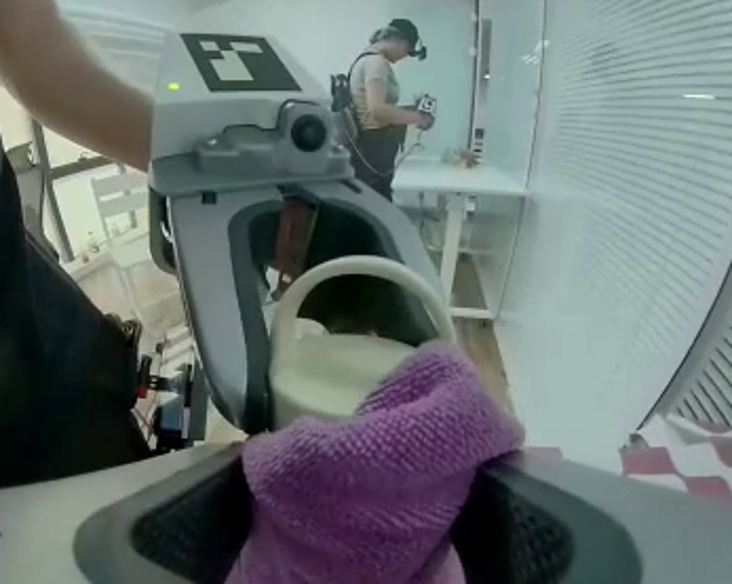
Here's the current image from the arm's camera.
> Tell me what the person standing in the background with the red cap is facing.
The cap on the person in the background is black, not red, and they are facing a white table.
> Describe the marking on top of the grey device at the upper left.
It is a black square marker with a blocky white pattern inside.
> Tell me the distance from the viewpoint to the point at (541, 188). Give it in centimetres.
117.2 cm
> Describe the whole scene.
A gripper is holding a cloth in front of a pale object with a curved handle, and another grey device with a camera is just beyond it. In the background, a person wearing a cap and a backpack stands by a white table in a bright room. A glossy white wall or panel with horizontal lines runs along the right side.
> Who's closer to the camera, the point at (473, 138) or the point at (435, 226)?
The point at (435, 226)
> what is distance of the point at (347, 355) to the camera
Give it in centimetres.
9.6 cm
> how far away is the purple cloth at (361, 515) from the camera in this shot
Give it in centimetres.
7.1 cm
